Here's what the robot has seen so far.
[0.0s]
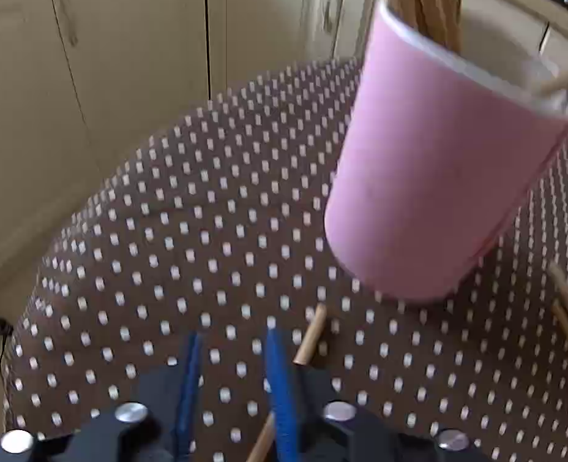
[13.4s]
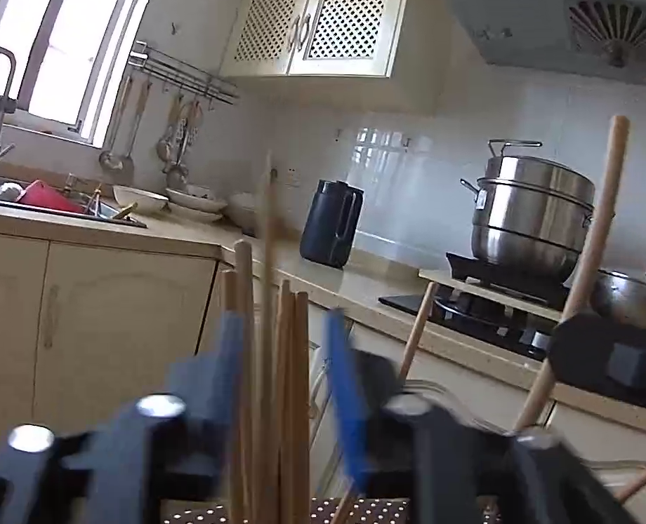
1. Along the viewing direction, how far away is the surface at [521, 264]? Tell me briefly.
Looks like 82.1 centimetres.
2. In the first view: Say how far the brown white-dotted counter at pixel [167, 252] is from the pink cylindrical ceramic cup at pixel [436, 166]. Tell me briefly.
About 12.4 centimetres apart.
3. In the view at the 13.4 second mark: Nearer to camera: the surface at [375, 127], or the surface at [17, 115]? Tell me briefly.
The surface at [17, 115].
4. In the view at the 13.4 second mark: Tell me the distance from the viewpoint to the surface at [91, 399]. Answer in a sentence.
The camera is 83.4 centimetres from the surface at [91, 399].
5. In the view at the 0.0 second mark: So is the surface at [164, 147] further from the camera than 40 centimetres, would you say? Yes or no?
No.
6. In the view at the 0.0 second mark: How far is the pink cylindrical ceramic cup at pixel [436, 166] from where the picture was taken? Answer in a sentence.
I'd say 11.5 centimetres.
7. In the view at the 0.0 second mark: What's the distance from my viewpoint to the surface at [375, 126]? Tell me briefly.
Maybe 12.9 centimetres.
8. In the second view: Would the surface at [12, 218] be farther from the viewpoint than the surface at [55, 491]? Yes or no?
Yes.
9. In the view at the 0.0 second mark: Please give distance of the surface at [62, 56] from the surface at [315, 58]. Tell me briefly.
Around 56.7 centimetres, point to point.
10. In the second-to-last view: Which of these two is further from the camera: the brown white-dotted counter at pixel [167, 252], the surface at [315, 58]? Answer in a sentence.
I'd go with the surface at [315, 58].
